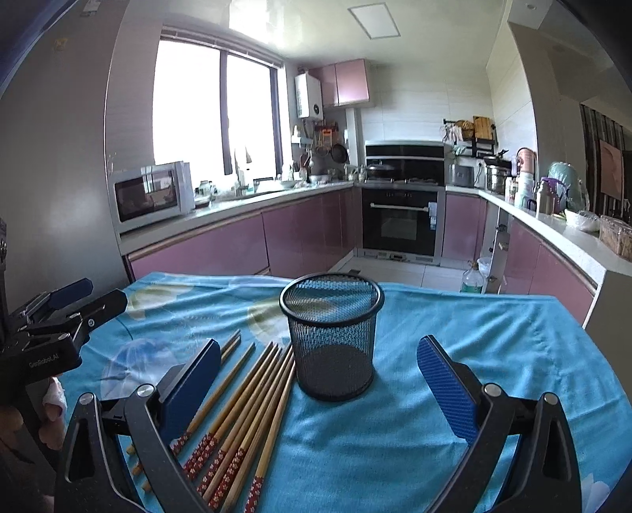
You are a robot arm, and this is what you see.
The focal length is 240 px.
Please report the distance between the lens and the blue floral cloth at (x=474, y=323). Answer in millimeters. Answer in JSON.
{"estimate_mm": 286}
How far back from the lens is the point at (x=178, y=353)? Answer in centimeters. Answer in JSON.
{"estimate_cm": 27}
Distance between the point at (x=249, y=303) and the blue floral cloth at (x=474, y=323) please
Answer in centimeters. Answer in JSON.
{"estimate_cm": 35}
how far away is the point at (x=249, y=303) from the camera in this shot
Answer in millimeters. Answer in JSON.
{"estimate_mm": 387}
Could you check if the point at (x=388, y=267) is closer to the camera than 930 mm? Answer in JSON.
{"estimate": false}
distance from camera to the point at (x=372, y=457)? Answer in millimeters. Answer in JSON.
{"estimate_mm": 148}
